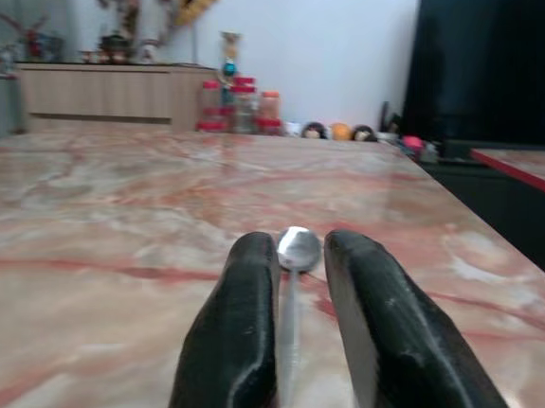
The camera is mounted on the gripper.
From the camera, how far is pixel x=473, y=257?
A: 35.1cm B: 17.7cm C: 137.6cm D: 69.5cm

A

From the camera, how far is pixel x=482, y=285?
A: 16.2cm B: 30.5cm

B

From the camera, how far is pixel x=236, y=167?
A: 42.4cm B: 64.5cm

B

From the camera, how far is pixel x=489, y=256?
A: 17.8cm B: 71.5cm C: 35.7cm

C

From the camera, how far is pixel x=414, y=257?
A: 260.8cm B: 67.6cm C: 34.4cm D: 132.8cm

C

From the camera, how far is pixel x=464, y=311?
A: 26.7cm B: 16.1cm C: 44.4cm

A

